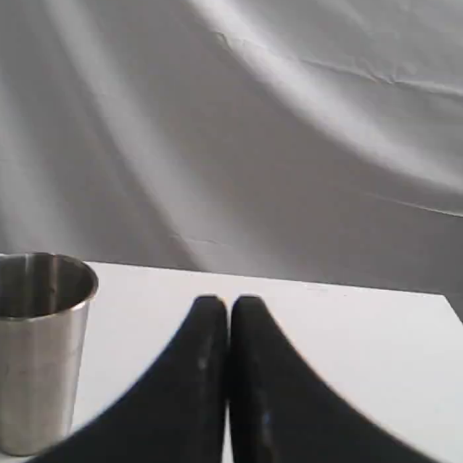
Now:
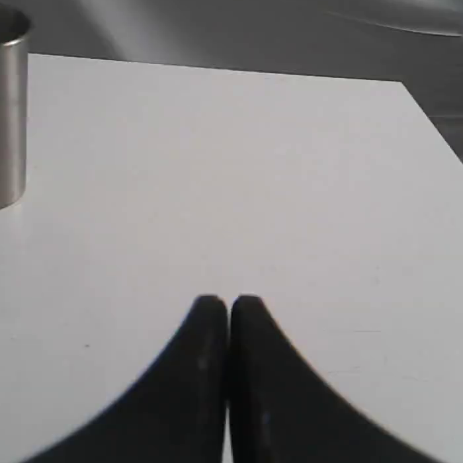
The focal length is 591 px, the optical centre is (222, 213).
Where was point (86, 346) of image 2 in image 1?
out of view
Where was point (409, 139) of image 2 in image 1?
[454, 359]
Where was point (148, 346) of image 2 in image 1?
out of view
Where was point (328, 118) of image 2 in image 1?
[370, 333]
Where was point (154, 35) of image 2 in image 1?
[201, 215]
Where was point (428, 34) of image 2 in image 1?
out of view
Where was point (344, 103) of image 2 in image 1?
[386, 314]
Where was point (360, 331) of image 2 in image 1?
out of view
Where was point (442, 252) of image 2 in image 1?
out of view
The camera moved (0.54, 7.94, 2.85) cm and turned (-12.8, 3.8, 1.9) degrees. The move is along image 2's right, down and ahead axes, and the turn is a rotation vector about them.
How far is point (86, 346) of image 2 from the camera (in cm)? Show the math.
In image 1: out of view, so can't triangulate
Estimated depth ≈ 32.7 cm
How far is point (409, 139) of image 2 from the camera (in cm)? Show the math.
In image 1: (454, 359)
Lens distortion: small
With the camera's turn undone = (454, 359) rotated by (12.8, -3.8, -1.9) degrees = (406, 216)
Disparity in y = 216 - 139 = 77 px
Pixels from centre = 216 - 213 = 3 px
Depth = (focal length * move down - pixels from centre * move ahead) / disparity = (591 * 7.94 - 3 * 2.85) / 77 = (4692.54 - 8.55) / 77 = 4683.99 / 77 = 60.8 cm
